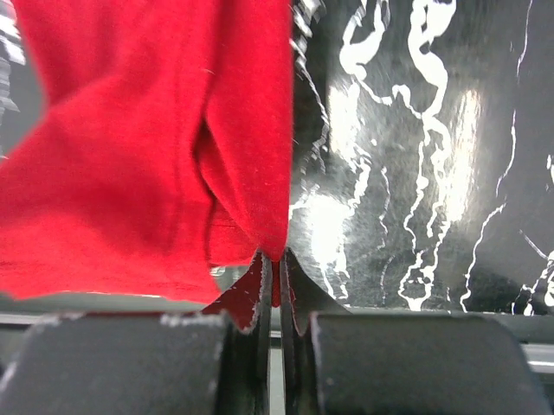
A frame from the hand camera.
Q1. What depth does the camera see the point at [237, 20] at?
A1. 18.2 centimeters

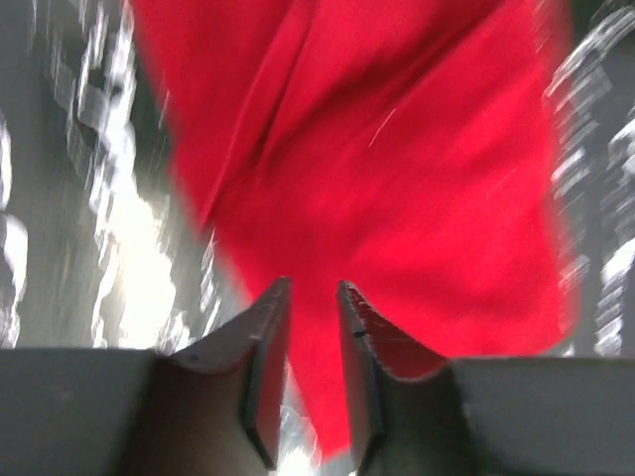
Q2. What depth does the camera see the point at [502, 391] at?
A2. 3.2 centimeters

